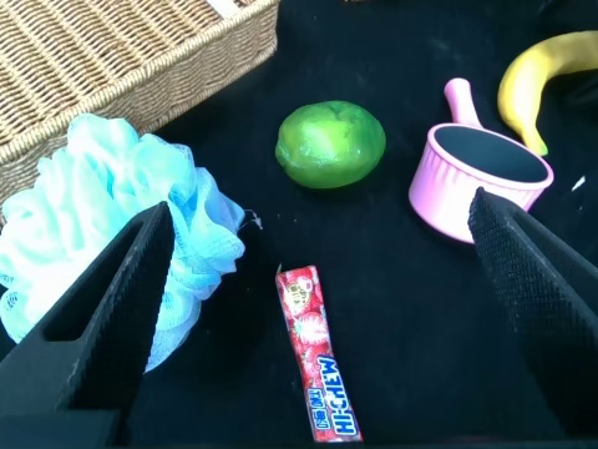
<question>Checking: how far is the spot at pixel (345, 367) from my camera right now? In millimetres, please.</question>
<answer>281 mm</answer>
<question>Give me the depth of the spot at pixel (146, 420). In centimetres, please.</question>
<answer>25.5 cm</answer>
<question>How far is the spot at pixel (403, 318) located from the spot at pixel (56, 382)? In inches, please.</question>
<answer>10.4 in</answer>
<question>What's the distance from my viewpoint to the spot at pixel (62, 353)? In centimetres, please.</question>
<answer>7.0 cm</answer>
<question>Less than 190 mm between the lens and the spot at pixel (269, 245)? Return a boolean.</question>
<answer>False</answer>
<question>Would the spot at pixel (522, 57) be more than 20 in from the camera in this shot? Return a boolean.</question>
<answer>False</answer>
